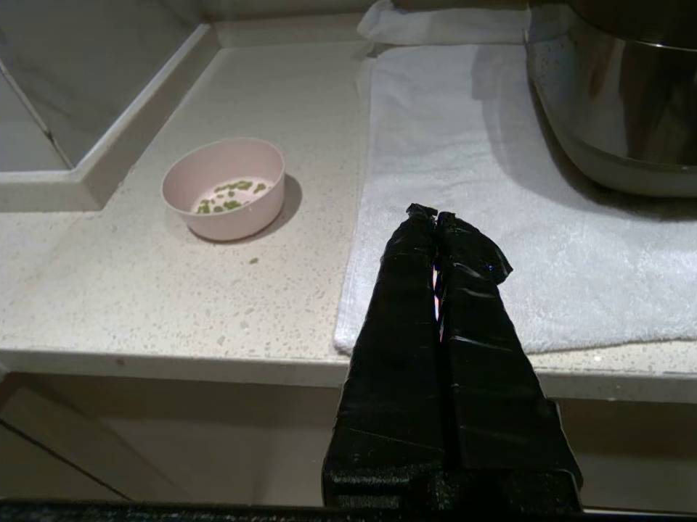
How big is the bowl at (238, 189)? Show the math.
Actual size: about 12.2 cm
Edge pixels: (161, 189), (284, 189)
Size in the image = 284 - 161 = 123 px
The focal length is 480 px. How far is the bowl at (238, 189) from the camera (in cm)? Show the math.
Distance = focal length * actual size / size in the image = 480 * 12.2 / 123 = 47.6 cm
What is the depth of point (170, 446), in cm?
58.7
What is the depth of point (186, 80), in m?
0.69
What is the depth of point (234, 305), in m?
0.41
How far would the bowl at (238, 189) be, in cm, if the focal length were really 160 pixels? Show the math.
Distance = focal length * actual size / size in the image = 160 * 12.2 / 123 = 15.9 cm
